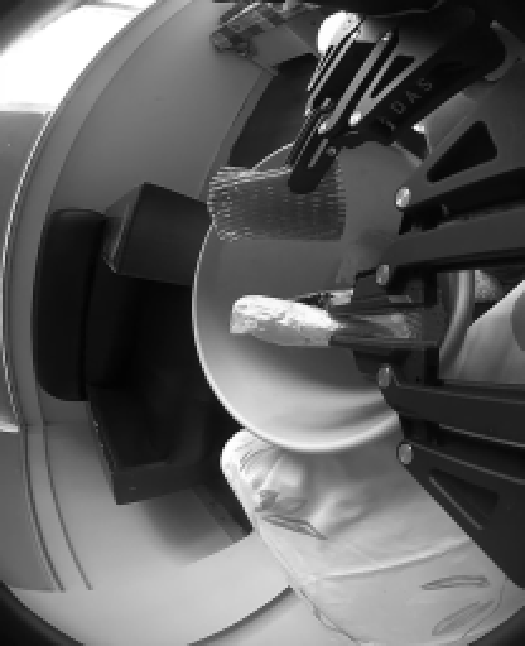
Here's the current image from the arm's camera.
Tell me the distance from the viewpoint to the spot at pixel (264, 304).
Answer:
It's roughly 5.5 inches from the lens.
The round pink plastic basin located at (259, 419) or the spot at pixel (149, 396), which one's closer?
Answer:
Closer: the round pink plastic basin located at (259, 419)
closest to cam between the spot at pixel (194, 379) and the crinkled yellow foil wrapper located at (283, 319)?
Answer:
The crinkled yellow foil wrapper located at (283, 319).
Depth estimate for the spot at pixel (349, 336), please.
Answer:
About 4.2 inches from the camera.
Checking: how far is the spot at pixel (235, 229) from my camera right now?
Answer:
6.4 inches.
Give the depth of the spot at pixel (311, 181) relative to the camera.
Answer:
I'd say 4.9 inches.
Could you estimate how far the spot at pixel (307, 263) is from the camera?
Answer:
Depth: 11.5 inches.
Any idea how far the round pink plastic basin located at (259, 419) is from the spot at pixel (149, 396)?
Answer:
Straight line: 27.4 inches.
